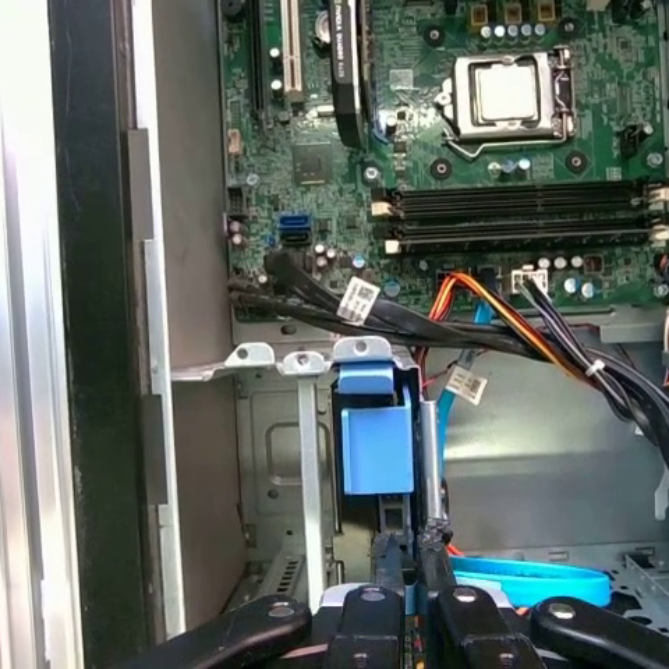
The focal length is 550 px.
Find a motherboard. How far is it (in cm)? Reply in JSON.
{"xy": [413, 140], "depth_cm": 30.7}
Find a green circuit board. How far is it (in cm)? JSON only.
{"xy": [289, 163], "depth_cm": 30.8}
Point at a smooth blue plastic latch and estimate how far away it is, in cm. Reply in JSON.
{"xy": [528, 584], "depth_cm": 17.8}
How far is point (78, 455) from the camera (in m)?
0.151
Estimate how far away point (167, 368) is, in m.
0.159
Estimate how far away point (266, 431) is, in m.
0.323
